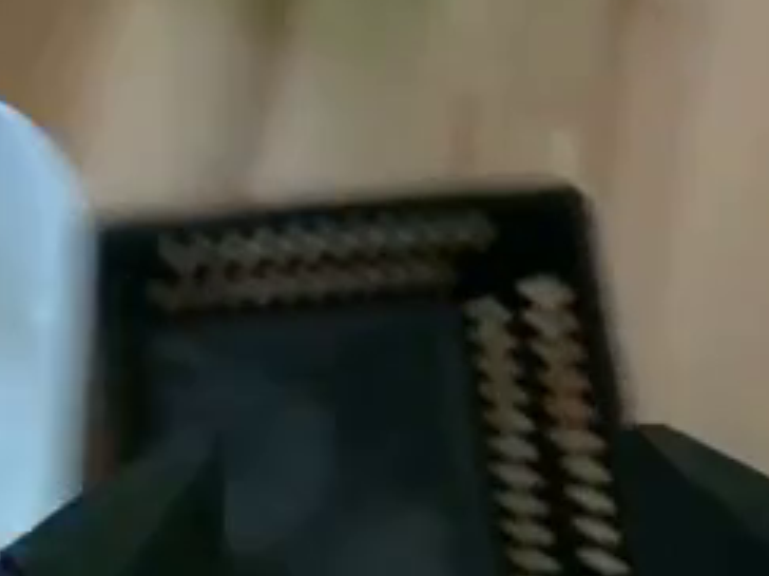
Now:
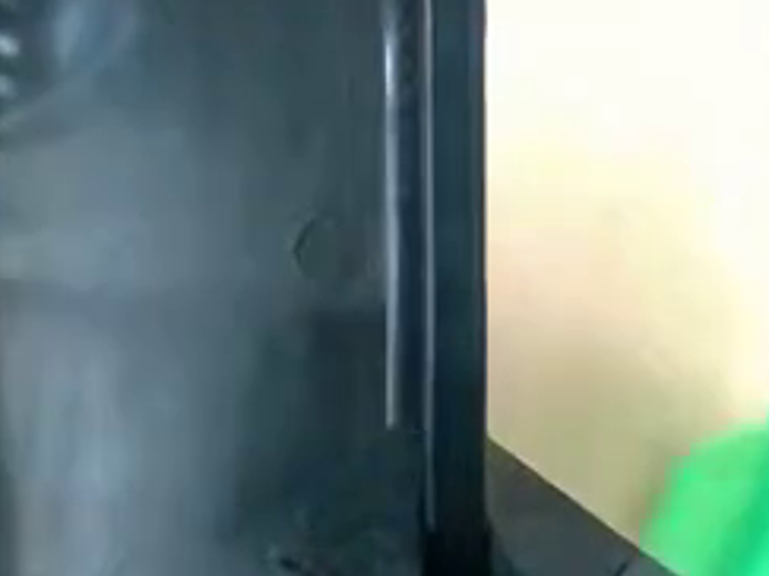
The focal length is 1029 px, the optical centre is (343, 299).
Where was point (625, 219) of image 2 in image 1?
[762, 409]
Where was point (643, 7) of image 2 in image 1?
out of view
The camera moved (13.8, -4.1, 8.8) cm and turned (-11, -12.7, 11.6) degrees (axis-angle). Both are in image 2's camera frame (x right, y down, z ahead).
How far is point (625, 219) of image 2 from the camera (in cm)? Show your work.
Same point in image 1: (762, 409)
Lens distortion: small
Without the rotation = (762, 409) rotated by (11, 12.7, -11.6) degrees = (1057, 89)
Parallax in x = 1057 - 625 = 432 px
Pixels from centre = 1057 - 343 = 714 px
Depth = (focal length × move right - pixels from centre × move ahead) / parallax = (1029 × 13.8 - 714 × 8.8) / 432 = (14200.2 - 6283.2) / 432 = 7917 / 432 = 18.3 cm
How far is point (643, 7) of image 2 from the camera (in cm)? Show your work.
Same point in image 1: out of view, so can't triangulate
Estimated depth ≈ 18.2 cm
